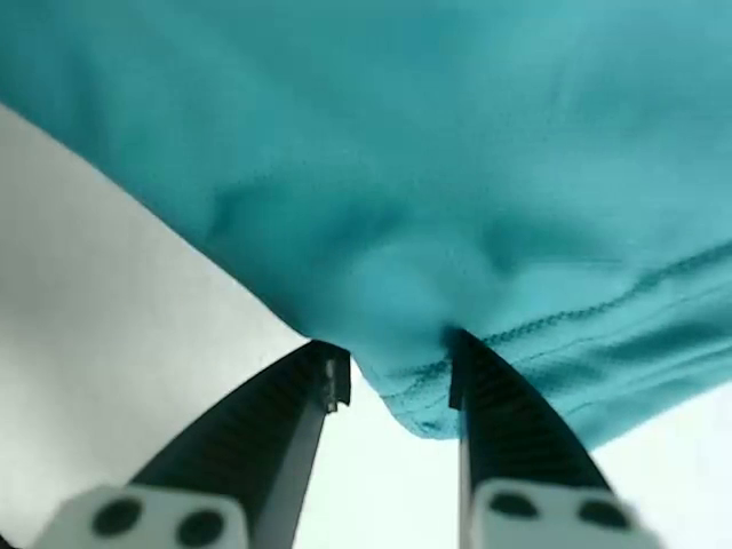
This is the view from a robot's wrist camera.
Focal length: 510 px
Operator: Does the spot at pixel (12, 483) sit beyond the 3 inches mark from the camera? Reply YES or NO.
Robot: YES
Operator: depth of the spot at pixel (700, 216)
(Unit: inches)
Robot: Approximately 4.8 inches.
Operator: what is distance of the spot at pixel (227, 470) to the camera
(Unit: inches)
Robot: The depth is 3.3 inches.
Operator: depth from camera for the spot at pixel (176, 336)
(Unit: inches)
Robot: 5.6 inches or so.
Operator: What's the as-the-crow-flies distance from the spot at pixel (12, 483) to the spot at pixel (176, 336)? (Unit: inches)
Robot: Roughly 3.7 inches.
Operator: From the camera, how far is the spot at pixel (275, 395)? (Unit: inches)
Robot: 4.1 inches or so.
Operator: Guess how far the spot at pixel (328, 149) is from the lens. (Unit: inches)
Robot: Roughly 4.6 inches.
